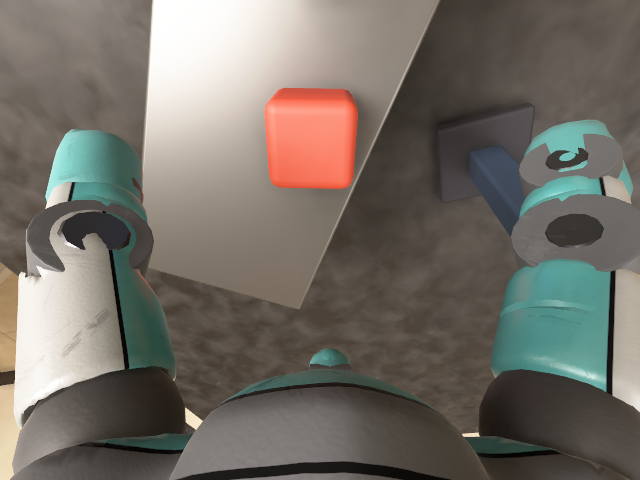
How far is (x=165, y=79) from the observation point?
17.0 cm

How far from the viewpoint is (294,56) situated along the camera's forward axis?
16.4 cm

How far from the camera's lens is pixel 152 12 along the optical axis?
155 millimetres

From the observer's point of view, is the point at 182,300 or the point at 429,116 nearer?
the point at 429,116

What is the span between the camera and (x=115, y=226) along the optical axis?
72 mm

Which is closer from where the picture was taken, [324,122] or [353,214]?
[324,122]

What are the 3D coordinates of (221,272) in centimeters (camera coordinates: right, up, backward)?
(-7.4, -2.4, -24.1)

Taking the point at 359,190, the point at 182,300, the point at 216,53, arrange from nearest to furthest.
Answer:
the point at 216,53 < the point at 359,190 < the point at 182,300

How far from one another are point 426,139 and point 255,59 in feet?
0.675

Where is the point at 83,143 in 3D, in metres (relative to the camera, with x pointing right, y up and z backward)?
(-0.065, 0.026, -0.088)

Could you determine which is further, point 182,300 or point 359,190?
point 182,300

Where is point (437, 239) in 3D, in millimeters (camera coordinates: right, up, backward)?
(146, 1, -398)

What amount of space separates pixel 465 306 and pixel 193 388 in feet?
1.838

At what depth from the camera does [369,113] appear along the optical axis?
0.583ft

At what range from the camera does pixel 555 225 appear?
6.9 centimetres

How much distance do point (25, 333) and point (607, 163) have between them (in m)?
0.125

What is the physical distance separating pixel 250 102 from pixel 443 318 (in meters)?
0.444

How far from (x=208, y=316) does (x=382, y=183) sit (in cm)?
34.6

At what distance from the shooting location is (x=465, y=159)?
0.315 metres

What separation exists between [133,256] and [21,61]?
343 mm

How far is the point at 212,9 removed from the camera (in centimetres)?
15.4

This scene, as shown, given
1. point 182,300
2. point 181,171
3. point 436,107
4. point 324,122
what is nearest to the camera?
point 324,122

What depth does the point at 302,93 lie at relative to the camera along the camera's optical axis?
15.1 cm
